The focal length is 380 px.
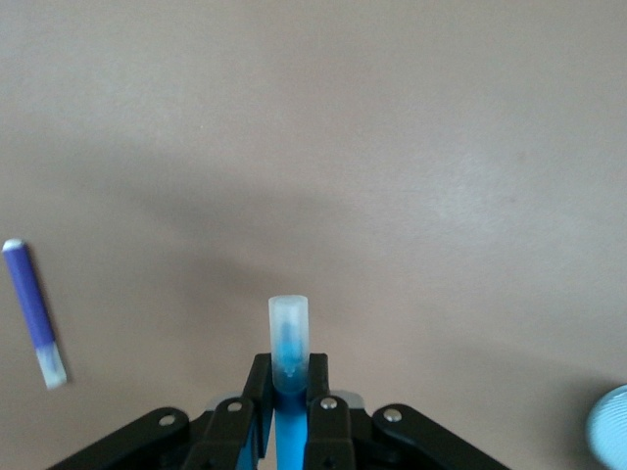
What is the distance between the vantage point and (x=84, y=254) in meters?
0.332

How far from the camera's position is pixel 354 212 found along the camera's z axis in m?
0.313

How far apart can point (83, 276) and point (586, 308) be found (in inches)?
16.90

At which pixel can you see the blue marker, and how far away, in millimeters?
(287, 366), 143 millimeters

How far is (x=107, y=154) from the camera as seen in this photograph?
0.322 m

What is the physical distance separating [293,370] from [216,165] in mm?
219

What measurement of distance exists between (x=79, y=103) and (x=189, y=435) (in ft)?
1.037

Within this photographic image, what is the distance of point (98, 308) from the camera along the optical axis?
336mm

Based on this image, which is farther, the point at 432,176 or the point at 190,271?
the point at 190,271

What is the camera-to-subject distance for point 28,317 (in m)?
0.328

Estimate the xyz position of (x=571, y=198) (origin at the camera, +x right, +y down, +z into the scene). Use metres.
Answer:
(0.205, -0.031, 0.300)

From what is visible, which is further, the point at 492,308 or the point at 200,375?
the point at 200,375

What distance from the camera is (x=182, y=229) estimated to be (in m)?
0.324

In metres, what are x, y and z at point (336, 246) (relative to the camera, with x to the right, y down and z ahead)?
(0.017, 0.008, 0.316)

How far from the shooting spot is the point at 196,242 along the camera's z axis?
12.76 inches

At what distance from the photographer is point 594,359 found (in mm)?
311

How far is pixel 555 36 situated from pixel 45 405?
1.770 feet
